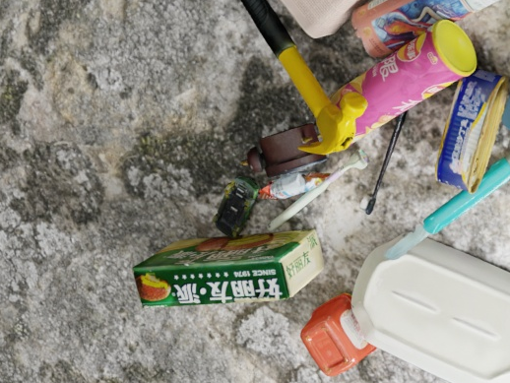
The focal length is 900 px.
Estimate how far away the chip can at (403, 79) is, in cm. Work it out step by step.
Edges: (310, 147), (475, 49)
Physical size parallel to the image plane ≈ 23.1 cm
Apparent size = √((475 − 310)² + (147 − 49)²) = 192 px
Depth = focal length × physical size / apparent size = 900 × 23.1 / 192 = 108.3 cm
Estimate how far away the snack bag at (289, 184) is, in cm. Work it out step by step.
Edges: (258, 192), (326, 178)
Physical size parallel to the image plane ≈ 9.3 cm
Apparent size = √((326 − 258)² + (192 − 178)²) = 69 px
Depth = focal length × physical size / apparent size = 900 × 9.3 / 69 = 121.3 cm
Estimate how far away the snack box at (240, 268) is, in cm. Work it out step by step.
Edges: (134, 276), (323, 262)
Physical size parallel to the image plane ≈ 26.1 cm
Apparent size = √((323 − 134)² + (276 − 262)²) = 190 px
Depth = focal length × physical size / apparent size = 900 × 26.1 / 190 = 123.6 cm
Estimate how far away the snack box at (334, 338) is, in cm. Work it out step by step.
Edges: (319, 305), (355, 365)
Physical size parallel to the image plane ≈ 9.4 cm
Apparent size = √((355 − 319)² + (365 − 305)²) = 70 px
Depth = focal length × physical size / apparent size = 900 × 9.4 / 70 = 120.9 cm
